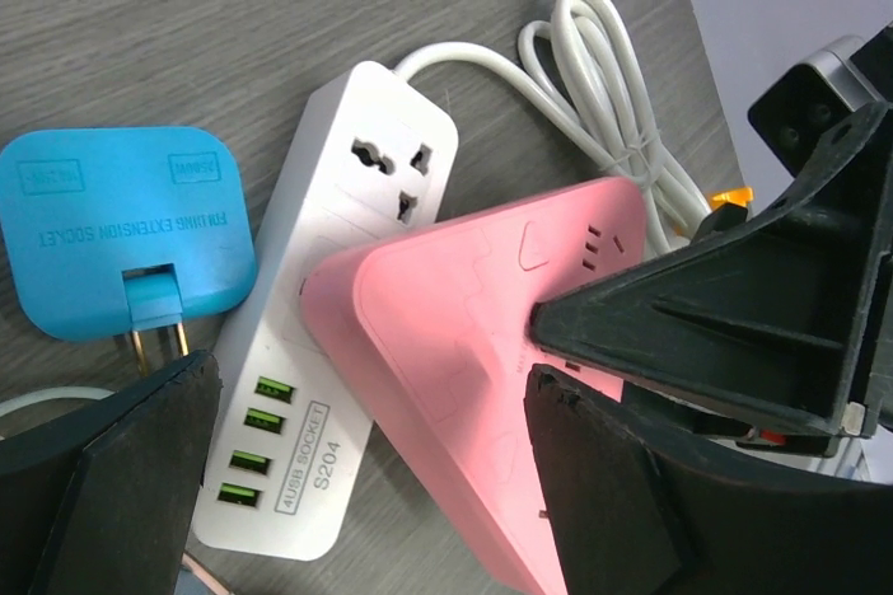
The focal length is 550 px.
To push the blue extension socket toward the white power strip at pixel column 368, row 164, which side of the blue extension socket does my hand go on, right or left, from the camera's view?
left
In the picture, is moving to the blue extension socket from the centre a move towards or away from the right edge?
away from
